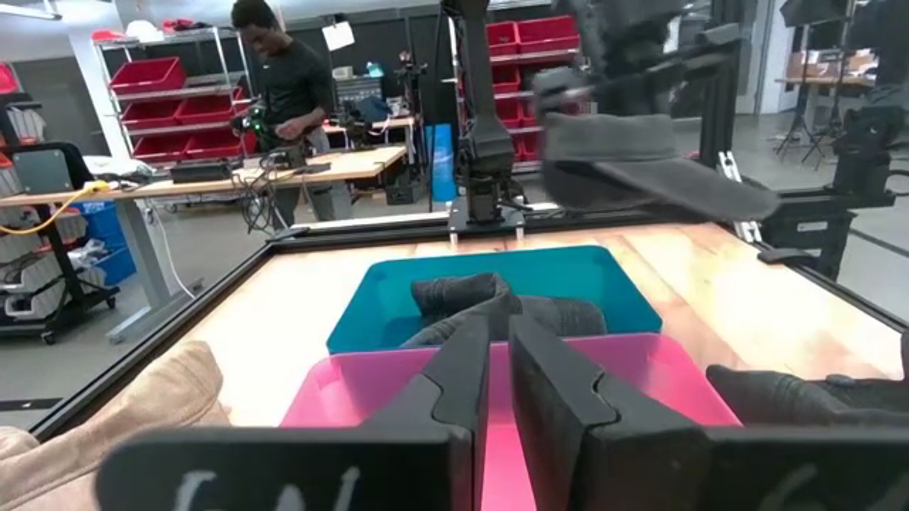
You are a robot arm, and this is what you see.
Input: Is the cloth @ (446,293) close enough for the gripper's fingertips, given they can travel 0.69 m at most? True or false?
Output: true
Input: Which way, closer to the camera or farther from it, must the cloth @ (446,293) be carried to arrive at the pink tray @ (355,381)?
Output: closer
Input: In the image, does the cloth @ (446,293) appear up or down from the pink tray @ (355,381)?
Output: up
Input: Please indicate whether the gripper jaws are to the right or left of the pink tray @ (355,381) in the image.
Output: right
